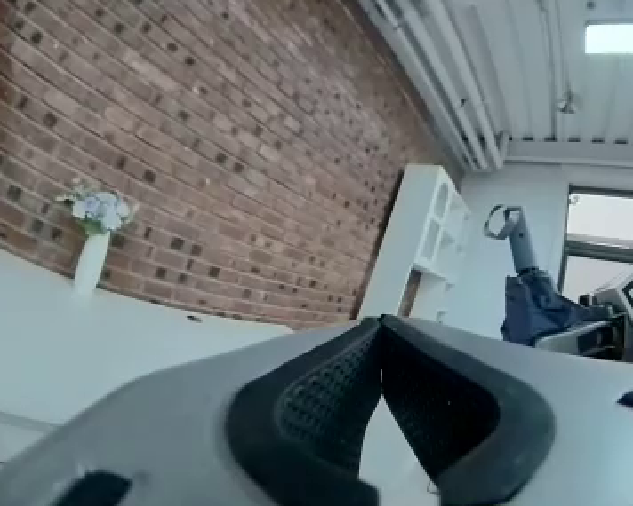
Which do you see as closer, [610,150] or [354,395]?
[354,395]

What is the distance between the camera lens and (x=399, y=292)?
1541 mm

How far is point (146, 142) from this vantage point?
2.624 feet

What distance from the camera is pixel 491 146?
1.86 meters

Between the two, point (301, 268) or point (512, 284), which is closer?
point (512, 284)

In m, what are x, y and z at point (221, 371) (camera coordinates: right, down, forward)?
(-0.029, 0.036, 0.081)

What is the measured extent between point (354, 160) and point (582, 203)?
2.51 meters

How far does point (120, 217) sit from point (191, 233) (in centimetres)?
28.9

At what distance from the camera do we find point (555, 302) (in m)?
0.25

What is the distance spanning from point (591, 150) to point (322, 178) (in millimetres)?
2621

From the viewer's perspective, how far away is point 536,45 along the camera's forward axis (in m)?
1.07

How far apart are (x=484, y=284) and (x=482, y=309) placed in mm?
226

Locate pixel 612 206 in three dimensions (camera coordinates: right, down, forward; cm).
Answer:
(290.9, -25.9, 169.7)

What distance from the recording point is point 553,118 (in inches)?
63.19

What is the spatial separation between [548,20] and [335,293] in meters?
2.21

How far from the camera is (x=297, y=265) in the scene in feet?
4.51

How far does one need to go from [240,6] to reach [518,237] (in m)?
1.23

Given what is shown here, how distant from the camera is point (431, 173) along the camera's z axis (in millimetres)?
1562

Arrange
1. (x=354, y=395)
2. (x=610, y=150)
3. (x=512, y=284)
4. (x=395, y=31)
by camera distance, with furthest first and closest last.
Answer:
(x=610, y=150)
(x=395, y=31)
(x=512, y=284)
(x=354, y=395)

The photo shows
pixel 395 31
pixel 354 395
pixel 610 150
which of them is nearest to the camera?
pixel 354 395

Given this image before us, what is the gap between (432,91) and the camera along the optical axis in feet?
5.15

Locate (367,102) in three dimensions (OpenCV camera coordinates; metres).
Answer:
(0.278, -0.879, 1.384)

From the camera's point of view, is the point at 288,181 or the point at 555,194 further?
the point at 555,194
